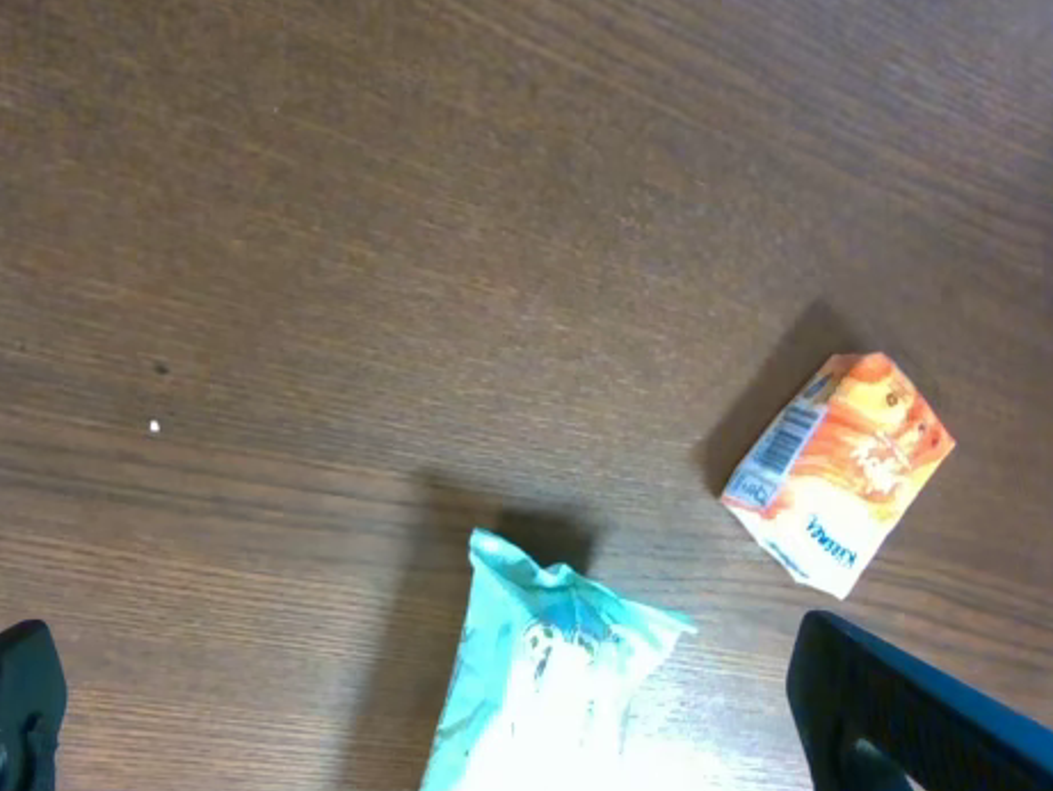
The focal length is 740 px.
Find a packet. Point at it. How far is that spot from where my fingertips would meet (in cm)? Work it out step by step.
Where the fingertips would meet: at (423, 660), depth ≈ 9.5 cm
Packet: at (832, 474), depth ≈ 25.6 cm
Ahead = object depth − fingertip depth = 25.6 − 9.5 = 16.1 cm
Right of the fingertips ≈ 14.0 cm
Down from the fingertips ≈ -0.7 cm
Total distance = √(ahead² + right² + down²) = √(16.1² + 14.0² + (-0.7)²) = 21.3 cm
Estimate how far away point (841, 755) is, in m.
0.084
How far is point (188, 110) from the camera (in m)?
0.204
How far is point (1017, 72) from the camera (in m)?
0.289
